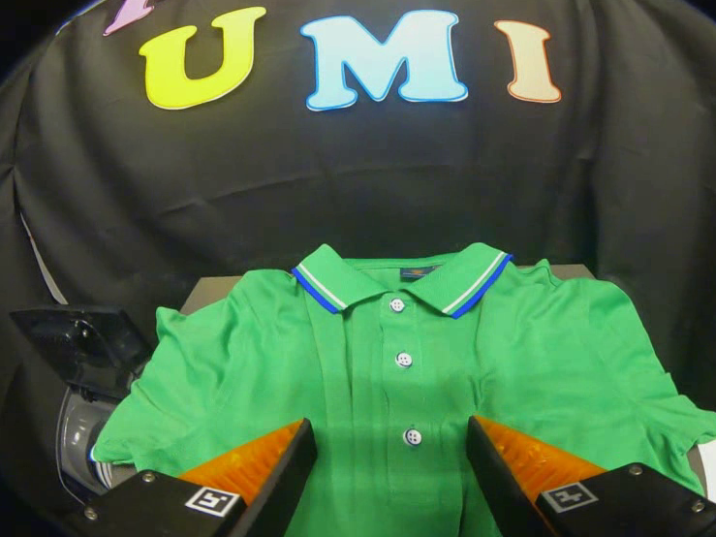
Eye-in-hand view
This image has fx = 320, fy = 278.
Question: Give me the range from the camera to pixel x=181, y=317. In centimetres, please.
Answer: About 21.7cm

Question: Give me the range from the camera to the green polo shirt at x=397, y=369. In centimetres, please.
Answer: About 16.1cm

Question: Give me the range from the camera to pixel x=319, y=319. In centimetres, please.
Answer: About 20.3cm

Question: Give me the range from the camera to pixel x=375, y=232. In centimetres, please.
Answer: About 78.1cm

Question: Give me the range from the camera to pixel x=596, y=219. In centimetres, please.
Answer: About 65.4cm

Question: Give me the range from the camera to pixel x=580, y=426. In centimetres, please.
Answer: About 11.4cm

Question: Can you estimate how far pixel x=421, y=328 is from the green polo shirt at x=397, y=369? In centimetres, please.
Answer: About 4.1cm

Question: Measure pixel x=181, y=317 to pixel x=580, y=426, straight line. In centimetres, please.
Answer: About 27.7cm

